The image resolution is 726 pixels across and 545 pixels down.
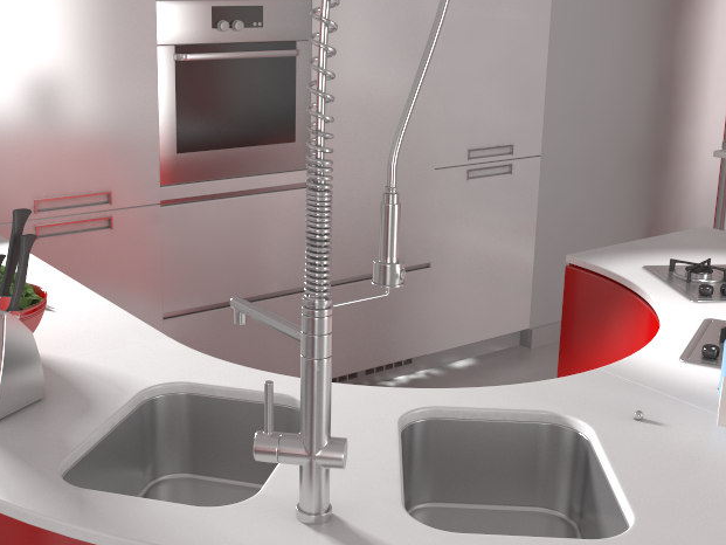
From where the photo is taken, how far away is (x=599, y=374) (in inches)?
77.2

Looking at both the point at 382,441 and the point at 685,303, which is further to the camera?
the point at 685,303

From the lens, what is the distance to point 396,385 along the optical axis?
165 inches

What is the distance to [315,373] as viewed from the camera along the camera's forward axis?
134 cm

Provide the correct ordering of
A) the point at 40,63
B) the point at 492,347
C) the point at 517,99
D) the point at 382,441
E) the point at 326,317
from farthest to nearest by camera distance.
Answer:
1. the point at 492,347
2. the point at 517,99
3. the point at 40,63
4. the point at 382,441
5. the point at 326,317

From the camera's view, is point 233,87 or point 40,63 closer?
point 40,63

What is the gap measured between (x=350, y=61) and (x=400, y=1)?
0.31 metres

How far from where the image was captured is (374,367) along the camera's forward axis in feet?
13.7

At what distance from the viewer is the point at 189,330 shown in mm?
3537

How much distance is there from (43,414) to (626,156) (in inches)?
142

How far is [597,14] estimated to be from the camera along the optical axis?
4.45 m

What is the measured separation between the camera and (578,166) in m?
4.59

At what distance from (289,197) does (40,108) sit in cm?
98

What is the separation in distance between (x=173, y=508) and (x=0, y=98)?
6.24ft

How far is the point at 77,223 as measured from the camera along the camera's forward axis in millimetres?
3194

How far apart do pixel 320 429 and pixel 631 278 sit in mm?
1428

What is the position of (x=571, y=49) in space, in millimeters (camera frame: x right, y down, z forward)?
(872, -937, 4391)

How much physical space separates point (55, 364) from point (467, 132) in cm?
253

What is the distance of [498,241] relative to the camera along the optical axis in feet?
14.4

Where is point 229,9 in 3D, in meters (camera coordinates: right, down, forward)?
(-0.44, -0.86, 3.34)

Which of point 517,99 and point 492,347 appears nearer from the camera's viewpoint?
point 517,99

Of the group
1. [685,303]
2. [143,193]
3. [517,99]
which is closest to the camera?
[685,303]

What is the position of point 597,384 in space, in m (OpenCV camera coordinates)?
(0.42, 0.20, 1.92)
